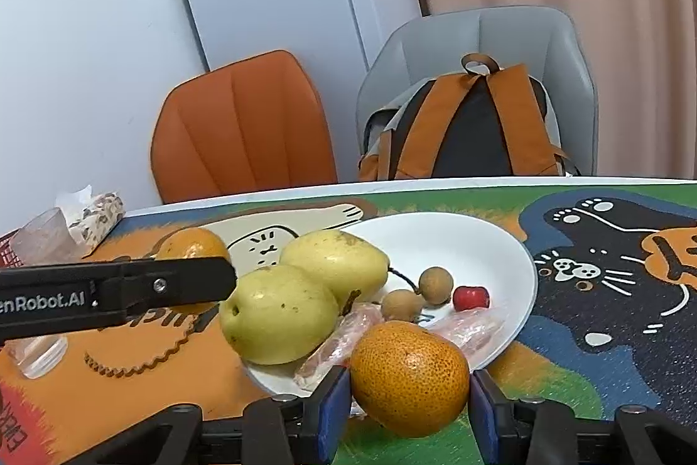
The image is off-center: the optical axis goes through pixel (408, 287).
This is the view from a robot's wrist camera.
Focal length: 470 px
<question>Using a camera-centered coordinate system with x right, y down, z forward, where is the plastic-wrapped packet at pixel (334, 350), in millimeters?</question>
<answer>(-49, 54, 289)</answer>
